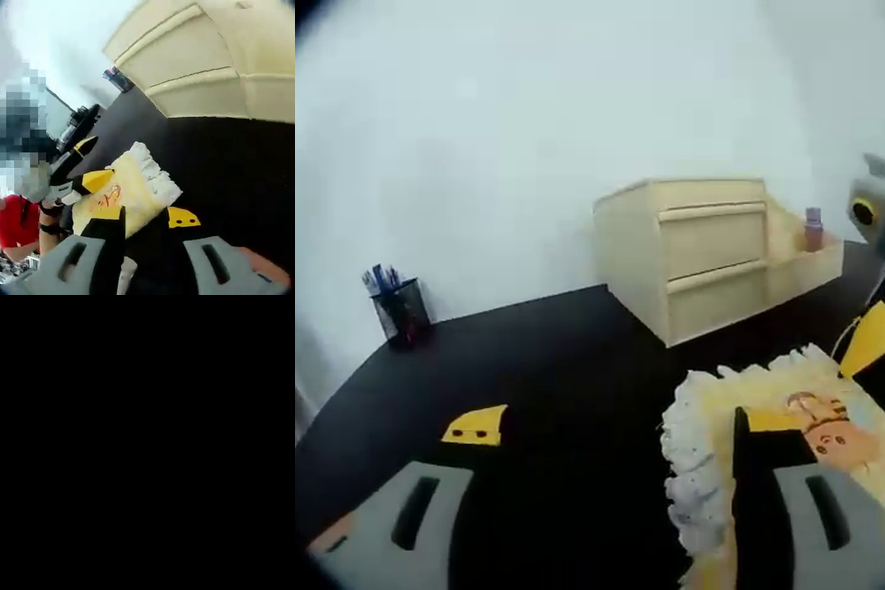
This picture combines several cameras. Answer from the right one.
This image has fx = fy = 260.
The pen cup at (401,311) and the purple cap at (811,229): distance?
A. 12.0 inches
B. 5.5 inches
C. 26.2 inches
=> C
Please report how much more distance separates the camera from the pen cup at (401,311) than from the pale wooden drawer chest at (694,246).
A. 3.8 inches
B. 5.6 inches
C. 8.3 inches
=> B
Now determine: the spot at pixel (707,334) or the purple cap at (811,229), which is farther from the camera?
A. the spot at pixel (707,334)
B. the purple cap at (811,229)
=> B
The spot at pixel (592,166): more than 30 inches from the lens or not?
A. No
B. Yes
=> A
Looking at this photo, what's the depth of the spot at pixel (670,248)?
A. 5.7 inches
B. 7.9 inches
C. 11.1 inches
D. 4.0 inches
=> B
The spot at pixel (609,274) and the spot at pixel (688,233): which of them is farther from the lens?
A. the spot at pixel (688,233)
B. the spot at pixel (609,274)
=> B
